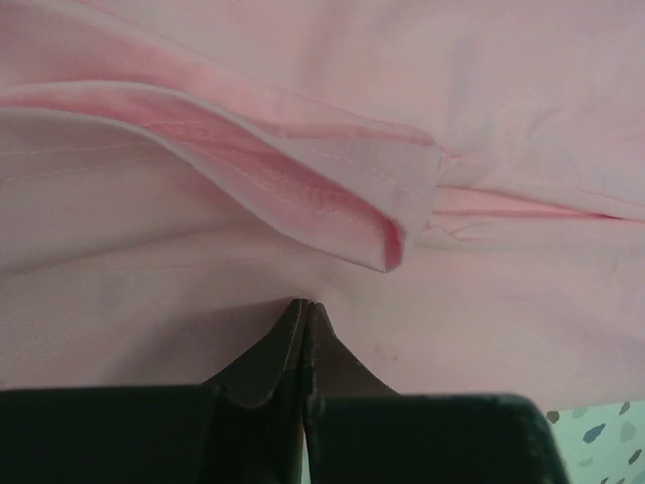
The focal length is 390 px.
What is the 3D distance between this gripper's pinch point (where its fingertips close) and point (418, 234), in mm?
52

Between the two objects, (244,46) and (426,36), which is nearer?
(244,46)

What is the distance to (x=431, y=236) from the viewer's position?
157 mm

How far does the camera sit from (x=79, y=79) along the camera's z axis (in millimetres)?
108

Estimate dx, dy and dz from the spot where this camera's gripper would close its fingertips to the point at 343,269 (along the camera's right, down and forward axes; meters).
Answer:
(0.014, -0.015, 0.004)

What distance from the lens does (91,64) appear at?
10.9 centimetres

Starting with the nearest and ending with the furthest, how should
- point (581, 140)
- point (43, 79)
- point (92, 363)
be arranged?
point (43, 79) → point (92, 363) → point (581, 140)

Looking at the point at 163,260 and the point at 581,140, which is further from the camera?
the point at 581,140

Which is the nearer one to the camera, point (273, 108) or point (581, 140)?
point (273, 108)

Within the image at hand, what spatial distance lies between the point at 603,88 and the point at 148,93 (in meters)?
0.19

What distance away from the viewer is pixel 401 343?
6.75 inches

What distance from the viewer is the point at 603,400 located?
0.23 metres

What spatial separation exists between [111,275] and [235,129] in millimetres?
62

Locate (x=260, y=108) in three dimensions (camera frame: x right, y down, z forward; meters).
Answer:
(-0.022, -0.044, 0.127)

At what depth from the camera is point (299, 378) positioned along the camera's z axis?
0.08m

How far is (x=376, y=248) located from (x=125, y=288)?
8.8 cm

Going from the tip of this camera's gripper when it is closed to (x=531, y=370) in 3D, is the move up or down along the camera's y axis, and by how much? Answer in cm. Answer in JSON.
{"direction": "down", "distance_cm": 4.0}

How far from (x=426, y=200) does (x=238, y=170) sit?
0.07 meters

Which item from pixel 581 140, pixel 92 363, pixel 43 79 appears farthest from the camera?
pixel 581 140

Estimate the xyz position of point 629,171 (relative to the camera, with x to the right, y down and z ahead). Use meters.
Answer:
(0.146, -0.036, 0.189)

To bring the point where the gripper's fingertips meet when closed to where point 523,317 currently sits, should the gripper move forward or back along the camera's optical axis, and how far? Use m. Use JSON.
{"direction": "forward", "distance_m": 0.043}

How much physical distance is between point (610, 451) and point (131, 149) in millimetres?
334

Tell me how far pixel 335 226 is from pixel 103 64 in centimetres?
8.6

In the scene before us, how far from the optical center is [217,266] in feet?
0.44

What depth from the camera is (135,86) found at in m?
0.11

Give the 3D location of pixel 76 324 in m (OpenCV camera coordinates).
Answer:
(-0.080, 0.025, 0.124)

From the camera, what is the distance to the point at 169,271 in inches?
5.15
